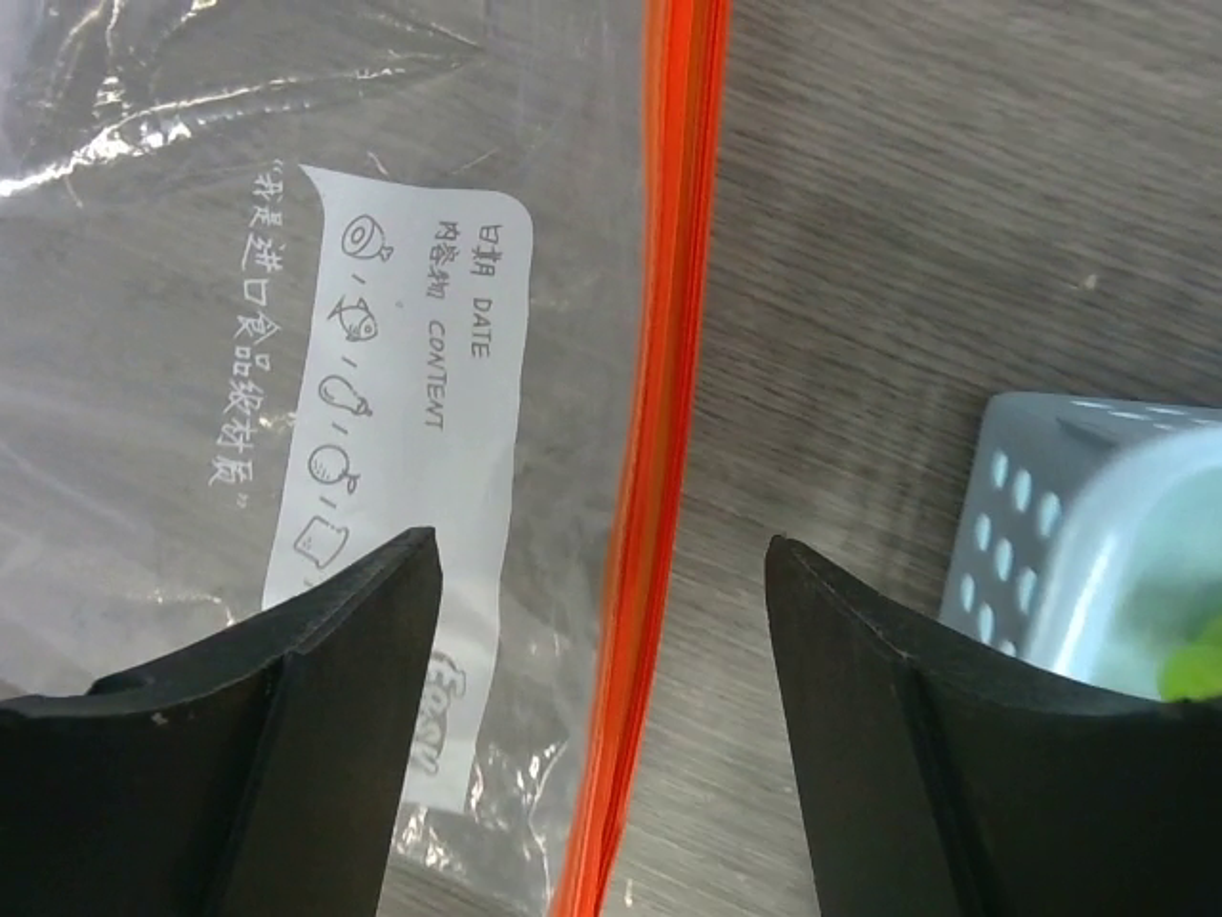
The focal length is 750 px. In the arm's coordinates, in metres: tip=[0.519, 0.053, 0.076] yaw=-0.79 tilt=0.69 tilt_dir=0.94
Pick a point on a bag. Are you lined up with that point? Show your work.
Bag: at (333, 249)
Going straight down, the gripper lands at: (622, 497)
Gap right in the picture ≈ -0.079 m
Gap up in the picture ≈ 0.061 m
Picture right, in the arm's axes = (cos(yaw), sin(yaw)) = (cos(-0.79), sin(-0.79)) = (0.704, -0.710)
Picture up, in the arm's axes = (-sin(yaw), cos(yaw)) = (0.710, 0.704)
Move = gap right * picture right + gap up * picture up = -0.079 * (0.704, -0.710) + 0.061 * (0.710, 0.704) = (-0.012, 0.099) m
Target = tip + move = (0.519, 0.053) + (-0.012, 0.099) = (0.507, 0.152) m
Length of the move = sqrt((-0.012)^2 + 0.099^2) = 0.100 m
Lined up (within 0.02 m)? 0.100 >= 0.02, so no
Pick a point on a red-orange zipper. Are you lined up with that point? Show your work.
Red-orange zipper: at (684, 29)
Going straight down, the gripper lands at: (622, 497)
Gap right in the picture ≈ 0.012 m
Gap up in the picture ≈ 0.108 m
Picture right, in the arm's axes = (cos(yaw), sin(yaw)) = (cos(-0.79), sin(-0.79)) = (0.704, -0.710)
Picture up, in the arm's axes = (-sin(yaw), cos(yaw)) = (0.710, 0.704)
Move = gap right * picture right + gap up * picture up = 0.012 * (0.704, -0.710) + 0.108 * (0.710, 0.704) = (0.085, 0.068) m
Target = tip + move = (0.519, 0.053) + (0.085, 0.068) = (0.604, 0.121) m
Length of the move = sqrt(0.085^2 + 0.068^2) = 0.109 m
Lined up (within 0.02 m)? 0.109 >= 0.02, so no
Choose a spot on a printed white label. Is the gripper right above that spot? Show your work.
Printed white label: at (405, 430)
Going straight down, the gripper lands at: (622, 497)
Gap right in the picture ≈ -0.062 m
Gap up in the picture ≈ 0.013 m
Picture right, in the arm's axes = (cos(yaw), sin(yaw)) = (cos(-0.79), sin(-0.79)) = (0.704, -0.710)
Picture up, in the arm's axes = (-sin(yaw), cos(yaw)) = (0.710, 0.704)
Move = gap right * picture right + gap up * picture up = -0.062 * (0.704, -0.710) + 0.013 * (0.710, 0.704) = (-0.034, 0.053) m
Target = tip + move = (0.519, 0.053) + (-0.034, 0.053) = (0.485, 0.106) m
Length of the move = sqrt((-0.034)^2 + 0.053^2) = 0.063 m
Lined up (within 0.02 m)? 0.063 >= 0.02, so no
